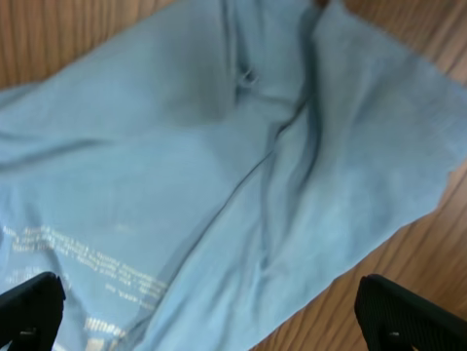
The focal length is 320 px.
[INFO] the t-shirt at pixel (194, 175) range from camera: 22.2 cm
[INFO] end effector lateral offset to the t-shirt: left by 1.1 cm
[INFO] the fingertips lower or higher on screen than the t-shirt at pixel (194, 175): lower
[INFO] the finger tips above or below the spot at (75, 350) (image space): above
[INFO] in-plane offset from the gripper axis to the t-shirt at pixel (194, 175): left by 1.1 cm, down by 2.2 cm
